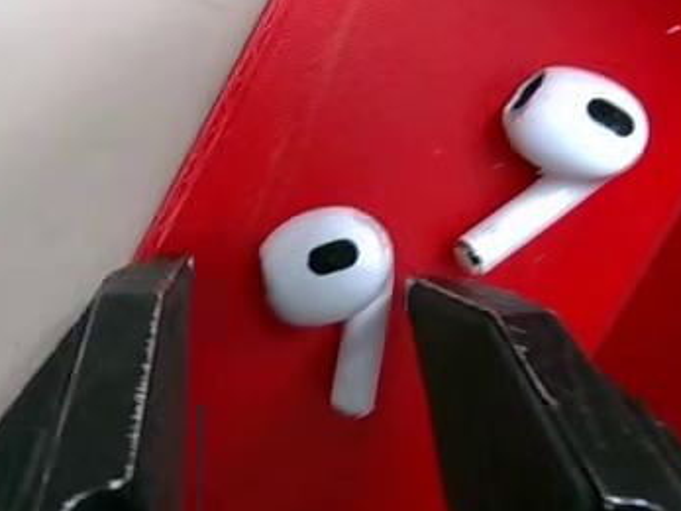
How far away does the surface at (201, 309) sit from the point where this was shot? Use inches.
4.3 inches
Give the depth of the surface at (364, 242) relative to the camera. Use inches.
4.2 inches
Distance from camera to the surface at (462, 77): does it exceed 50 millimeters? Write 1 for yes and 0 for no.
1
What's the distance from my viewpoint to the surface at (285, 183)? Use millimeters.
110 millimeters
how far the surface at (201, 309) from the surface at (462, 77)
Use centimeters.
5.1 centimeters
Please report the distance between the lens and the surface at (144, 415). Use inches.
2.6 inches
